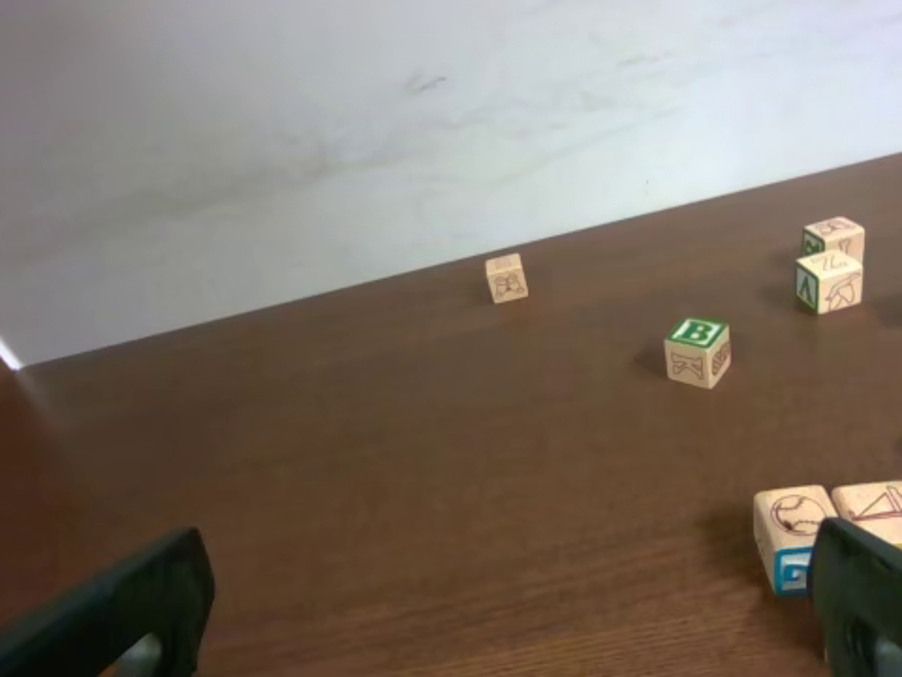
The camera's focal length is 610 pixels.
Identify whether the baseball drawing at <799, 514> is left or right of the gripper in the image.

The answer is right.

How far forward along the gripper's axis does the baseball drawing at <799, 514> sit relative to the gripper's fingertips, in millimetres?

124 mm in the pointing direction.

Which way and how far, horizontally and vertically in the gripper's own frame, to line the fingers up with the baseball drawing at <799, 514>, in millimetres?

Move the gripper 118 mm right and 103 mm down.

